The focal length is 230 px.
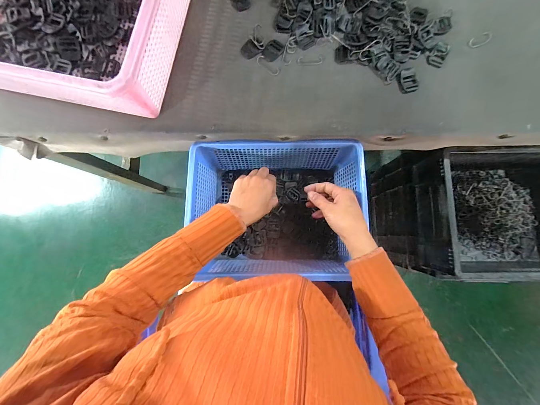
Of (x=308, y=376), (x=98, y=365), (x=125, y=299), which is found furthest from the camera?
(x=125, y=299)

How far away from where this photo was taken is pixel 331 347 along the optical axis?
197 mm

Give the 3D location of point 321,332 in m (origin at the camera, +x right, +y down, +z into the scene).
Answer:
(0.047, 0.120, 0.209)

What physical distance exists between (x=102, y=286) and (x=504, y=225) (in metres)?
0.720

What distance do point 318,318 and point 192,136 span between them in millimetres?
329

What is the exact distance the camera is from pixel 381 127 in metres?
0.389

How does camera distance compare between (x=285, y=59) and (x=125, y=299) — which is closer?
(x=125, y=299)

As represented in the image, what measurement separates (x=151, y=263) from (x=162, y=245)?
29 mm

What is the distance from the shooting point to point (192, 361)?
16.4 centimetres

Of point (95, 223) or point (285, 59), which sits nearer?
point (285, 59)

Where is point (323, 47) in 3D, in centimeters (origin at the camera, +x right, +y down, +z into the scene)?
(9.3, -26.9, 39.5)

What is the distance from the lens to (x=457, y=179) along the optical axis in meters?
0.537

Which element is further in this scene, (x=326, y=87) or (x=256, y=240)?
(x=256, y=240)

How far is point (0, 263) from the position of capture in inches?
40.48

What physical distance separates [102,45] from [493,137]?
2.270 ft

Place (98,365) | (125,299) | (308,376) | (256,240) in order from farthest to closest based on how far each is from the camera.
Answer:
(256,240), (125,299), (98,365), (308,376)

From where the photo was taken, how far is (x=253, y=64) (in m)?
0.390

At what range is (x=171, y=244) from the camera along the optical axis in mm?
311

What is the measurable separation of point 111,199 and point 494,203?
1338 millimetres

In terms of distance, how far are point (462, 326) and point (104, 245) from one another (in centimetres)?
170.6

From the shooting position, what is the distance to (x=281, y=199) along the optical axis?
47.6cm

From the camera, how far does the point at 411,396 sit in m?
0.266

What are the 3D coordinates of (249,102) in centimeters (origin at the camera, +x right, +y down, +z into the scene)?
(-3.5, -16.8, 38.2)
